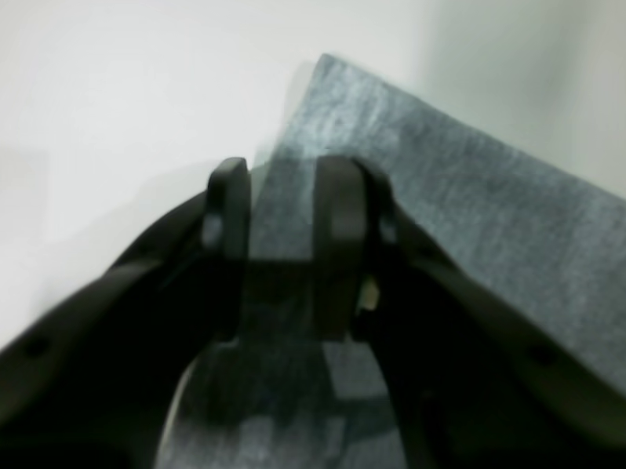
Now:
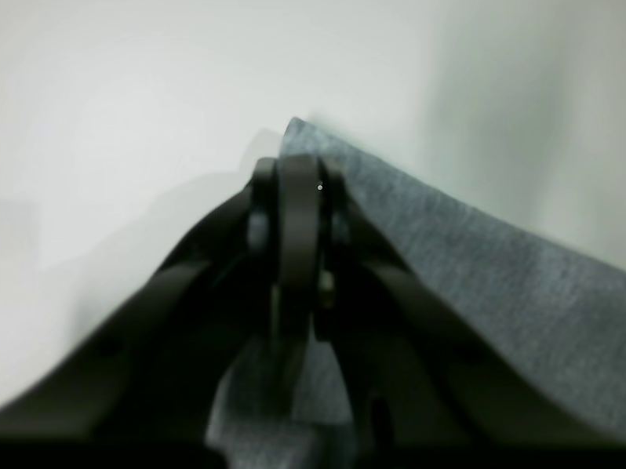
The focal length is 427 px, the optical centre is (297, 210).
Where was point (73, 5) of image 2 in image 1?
out of view
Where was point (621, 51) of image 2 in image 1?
out of view
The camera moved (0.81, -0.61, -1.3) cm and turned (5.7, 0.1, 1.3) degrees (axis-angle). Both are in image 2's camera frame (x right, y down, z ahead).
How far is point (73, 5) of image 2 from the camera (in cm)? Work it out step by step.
In image 1: out of view, so can't triangulate
Estimated depth ≈ 14.2 cm
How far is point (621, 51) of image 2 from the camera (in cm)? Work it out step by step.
In image 1: out of view, so can't triangulate
Estimated depth ≈ 18.1 cm
